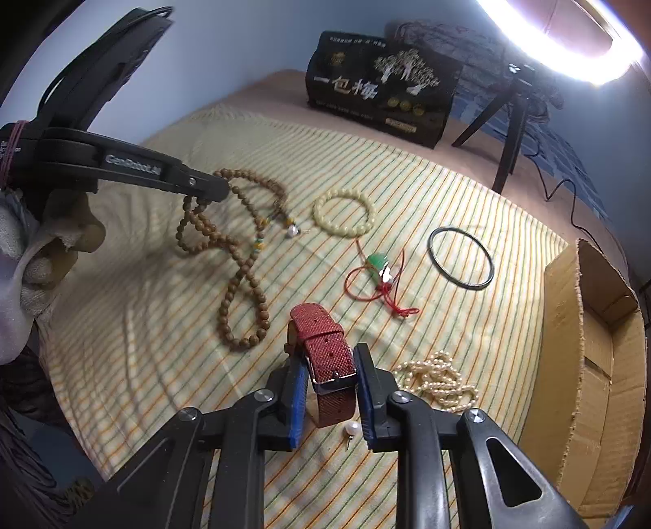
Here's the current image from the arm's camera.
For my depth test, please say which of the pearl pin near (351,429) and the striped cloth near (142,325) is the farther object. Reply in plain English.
Depth comparison of the pearl pin near (351,429) and the striped cloth near (142,325): the farther is the striped cloth.
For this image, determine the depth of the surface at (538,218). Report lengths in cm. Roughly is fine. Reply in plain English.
From the look of it, the surface at (538,218) is 25 cm from the camera.
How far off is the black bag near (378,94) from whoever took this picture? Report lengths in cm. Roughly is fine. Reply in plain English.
From where the picture was taken, the black bag near (378,94) is about 28 cm away.
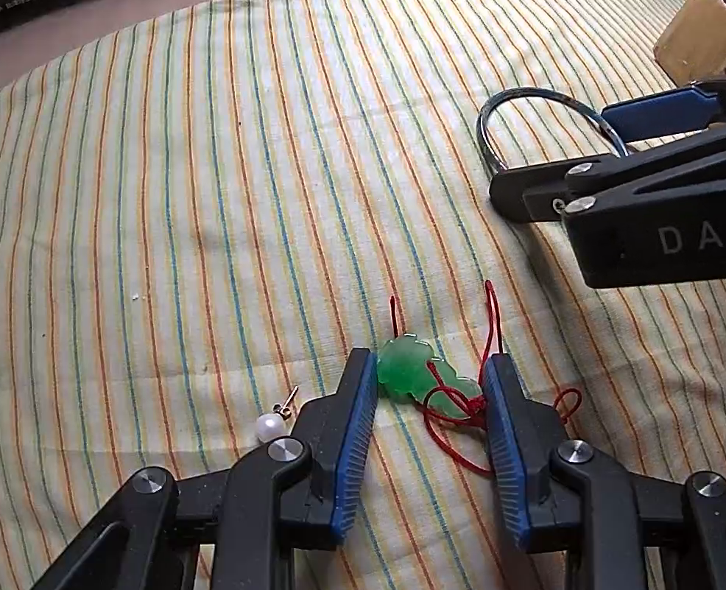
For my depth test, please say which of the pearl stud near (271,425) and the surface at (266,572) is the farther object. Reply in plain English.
Depth comparison of the pearl stud near (271,425) and the surface at (266,572): the farther is the pearl stud near (271,425).
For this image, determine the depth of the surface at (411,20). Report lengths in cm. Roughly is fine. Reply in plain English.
From the look of it, the surface at (411,20) is 19 cm from the camera.
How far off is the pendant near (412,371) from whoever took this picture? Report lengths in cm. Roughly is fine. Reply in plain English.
From where the picture was taken, the pendant near (412,371) is about 12 cm away.
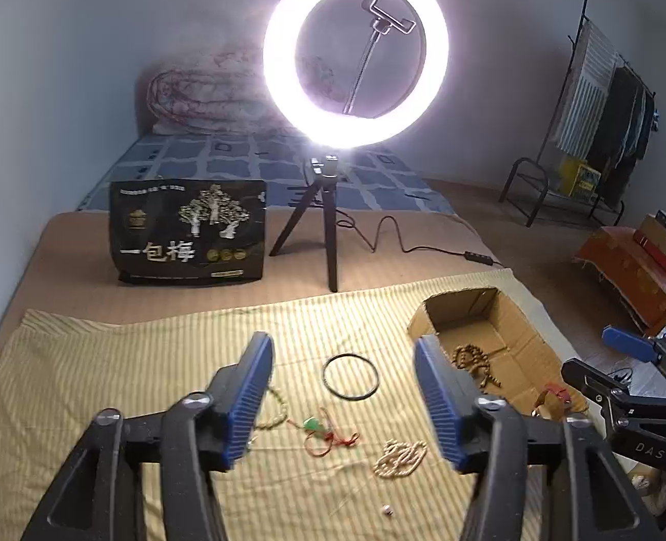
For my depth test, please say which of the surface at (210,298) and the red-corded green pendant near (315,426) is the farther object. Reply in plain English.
Depth comparison of the surface at (210,298) and the red-corded green pendant near (315,426): the farther is the surface at (210,298).
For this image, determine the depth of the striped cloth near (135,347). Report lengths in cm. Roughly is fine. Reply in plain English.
From the look of it, the striped cloth near (135,347) is 33 cm from the camera.
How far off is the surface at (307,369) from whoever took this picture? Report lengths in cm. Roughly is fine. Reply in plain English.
From where the picture was taken, the surface at (307,369) is about 37 cm away.
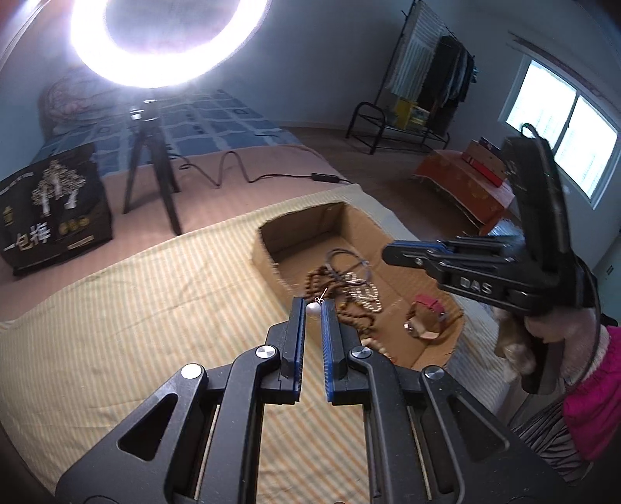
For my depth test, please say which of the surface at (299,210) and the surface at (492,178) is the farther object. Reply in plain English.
Depth comparison of the surface at (299,210) and the surface at (492,178): the farther is the surface at (492,178).
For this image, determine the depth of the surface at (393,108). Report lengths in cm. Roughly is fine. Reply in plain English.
From the look of it, the surface at (393,108) is 185 cm from the camera.
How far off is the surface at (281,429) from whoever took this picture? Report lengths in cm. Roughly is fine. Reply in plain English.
From where the picture was taken, the surface at (281,429) is about 18 cm away.
